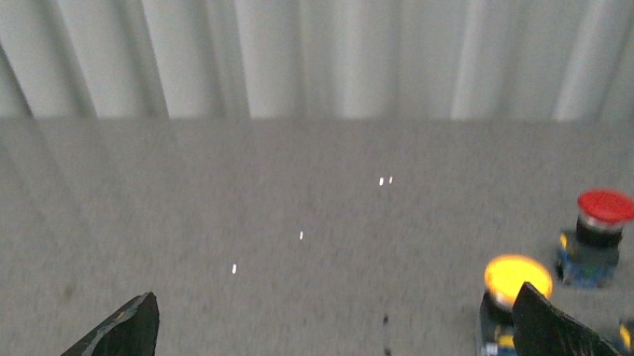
Seen from the wrist camera, is moving the yellow cap located at (508, 271) toward the red-capped button located at (610, 207) a move to the right or to the left?
right
Which way, up or down in the image, would the yellow cap located at (508, 271) have to slide to end up at the red-capped button located at (610, 207)?
up
